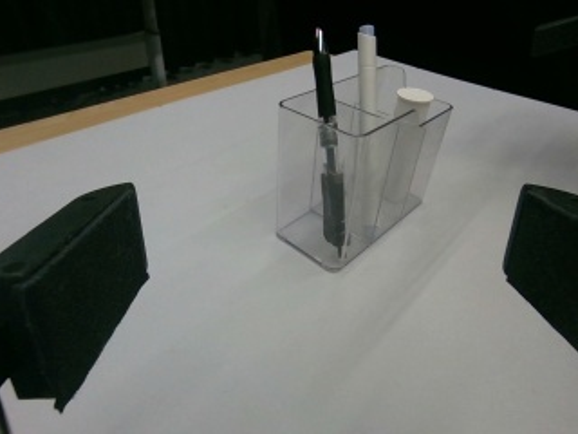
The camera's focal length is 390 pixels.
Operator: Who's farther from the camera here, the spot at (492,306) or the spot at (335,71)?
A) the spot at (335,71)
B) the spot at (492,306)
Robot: A)
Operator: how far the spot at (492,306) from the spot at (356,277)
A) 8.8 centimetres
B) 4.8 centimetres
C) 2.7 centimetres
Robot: A)
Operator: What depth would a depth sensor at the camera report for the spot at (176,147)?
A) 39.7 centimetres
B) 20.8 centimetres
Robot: A)
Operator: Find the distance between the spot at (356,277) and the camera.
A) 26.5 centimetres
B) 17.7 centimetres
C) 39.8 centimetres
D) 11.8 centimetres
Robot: A)
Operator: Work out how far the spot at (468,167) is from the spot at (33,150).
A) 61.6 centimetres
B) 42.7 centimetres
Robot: B)
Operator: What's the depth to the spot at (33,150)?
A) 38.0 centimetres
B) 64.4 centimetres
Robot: A)
